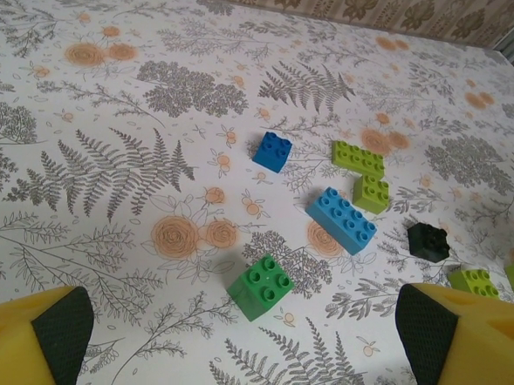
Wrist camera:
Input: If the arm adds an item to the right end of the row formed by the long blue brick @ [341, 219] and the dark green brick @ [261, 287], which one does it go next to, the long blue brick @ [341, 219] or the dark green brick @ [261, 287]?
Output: The long blue brick
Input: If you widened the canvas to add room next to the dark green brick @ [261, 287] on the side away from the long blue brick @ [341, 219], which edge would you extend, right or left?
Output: Left
